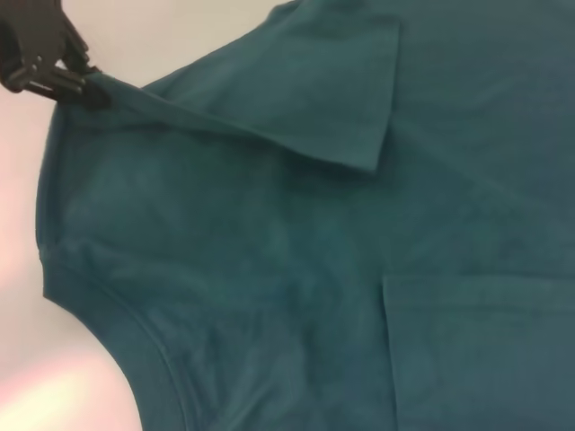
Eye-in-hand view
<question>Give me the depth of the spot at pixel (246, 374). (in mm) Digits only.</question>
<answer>303</answer>
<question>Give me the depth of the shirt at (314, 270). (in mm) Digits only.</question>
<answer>337</answer>
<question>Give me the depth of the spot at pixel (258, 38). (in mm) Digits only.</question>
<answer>475</answer>
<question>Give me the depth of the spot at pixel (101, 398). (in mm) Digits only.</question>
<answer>311</answer>
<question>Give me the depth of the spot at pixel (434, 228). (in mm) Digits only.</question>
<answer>348</answer>
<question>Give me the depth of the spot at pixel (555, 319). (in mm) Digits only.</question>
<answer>302</answer>
